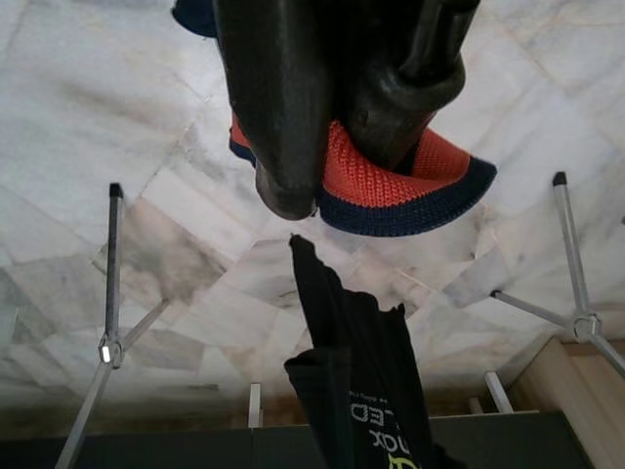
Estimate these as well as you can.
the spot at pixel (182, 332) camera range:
1.278 meters
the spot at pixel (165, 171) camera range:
0.881 meters
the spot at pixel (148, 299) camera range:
1.156 meters
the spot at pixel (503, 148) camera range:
0.901 meters
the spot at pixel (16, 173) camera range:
0.861 meters
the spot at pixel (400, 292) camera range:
1.233 meters
